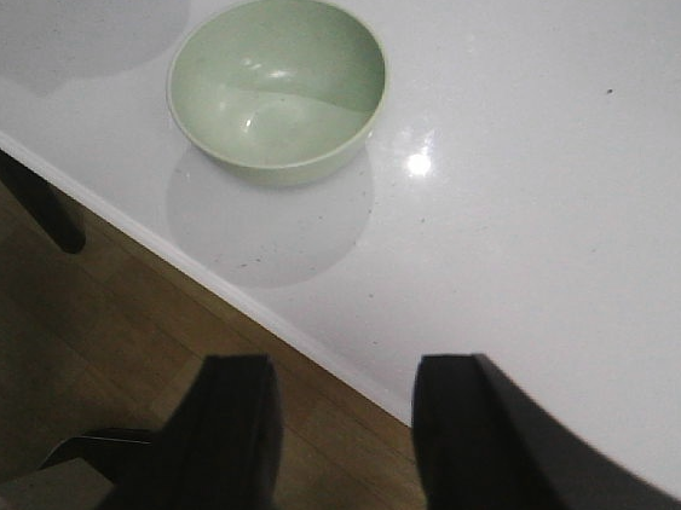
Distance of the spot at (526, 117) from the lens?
16.3 inches
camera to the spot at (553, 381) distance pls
13.3 inches
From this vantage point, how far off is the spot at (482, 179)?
15.5 inches
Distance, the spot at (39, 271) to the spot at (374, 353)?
41.7 inches
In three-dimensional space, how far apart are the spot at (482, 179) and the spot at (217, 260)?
7.1 inches
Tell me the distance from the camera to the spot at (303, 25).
15.3 inches
